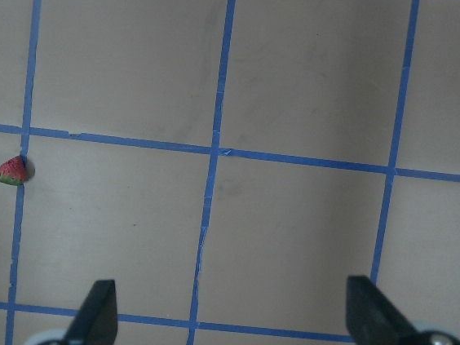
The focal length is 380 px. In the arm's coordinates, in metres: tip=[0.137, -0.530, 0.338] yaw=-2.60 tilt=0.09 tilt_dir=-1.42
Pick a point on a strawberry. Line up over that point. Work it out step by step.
Strawberry: at (11, 171)
Where the gripper would land: (203, 190)
Offset right in the image ≈ -0.234 m
Offset up in the image ≈ 0.031 m
Image right, in the arm's axes = (cos(yaw), sin(yaw)) = (cos(-2.60), sin(-2.60)) = (-0.857, -0.516)
Image up, in the arm's axes = (-sin(yaw), cos(yaw)) = (0.516, -0.857)
Move = offset right × image right + offset up × image up = -0.234 × (-0.857, -0.516) + 0.031 × (0.516, -0.857) = (0.217, 0.094) m
Goal = tip + move = (0.137, -0.530) + (0.217, 0.094) = (0.354, -0.436) m
Distance to move = √(0.217² + 0.094²) = 0.236 m
Lined up before moving (within 0.02 m)? 0.236 ≥ 0.02, so no
